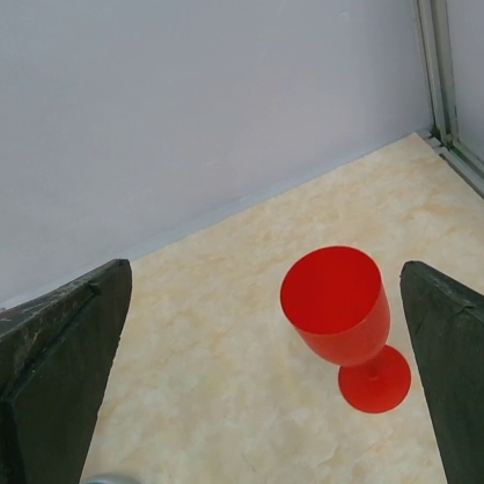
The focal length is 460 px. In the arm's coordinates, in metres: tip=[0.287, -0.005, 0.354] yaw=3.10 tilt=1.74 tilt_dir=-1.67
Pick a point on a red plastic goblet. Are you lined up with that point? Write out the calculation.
Red plastic goblet: pixel (332, 298)
Going straight down, the gripper lands: below the picture
Offset right in the picture: about -0.021 m
Offset up in the picture: about 0.156 m
Picture right, in the arm's axes = (cos(yaw), sin(yaw)) = (cos(3.10), sin(3.10)) = (-0.999, 0.042)
Picture up, in the arm's axes = (-sin(yaw), cos(yaw)) = (-0.042, -0.999)
Move = offset right * picture right + offset up * picture up = -0.021 * (-0.999, 0.042) + 0.156 * (-0.042, -0.999) = (0.014, -0.157) m
Goal = tip + move = (0.287, -0.005) + (0.014, -0.157) = (0.301, -0.162) m
Length of the move = sqrt(0.014^2 + (-0.157)^2) = 0.158 m
Lined up (within 0.02 m)? 0.158 >= 0.02, so no
